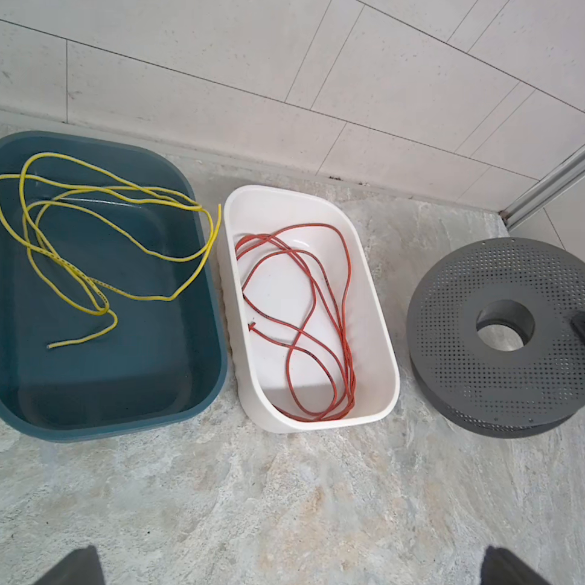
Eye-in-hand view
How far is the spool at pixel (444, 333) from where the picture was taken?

44.1 centimeters

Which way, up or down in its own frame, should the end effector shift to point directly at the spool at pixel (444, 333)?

down

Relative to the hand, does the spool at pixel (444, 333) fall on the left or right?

right

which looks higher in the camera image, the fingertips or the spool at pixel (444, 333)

the spool at pixel (444, 333)

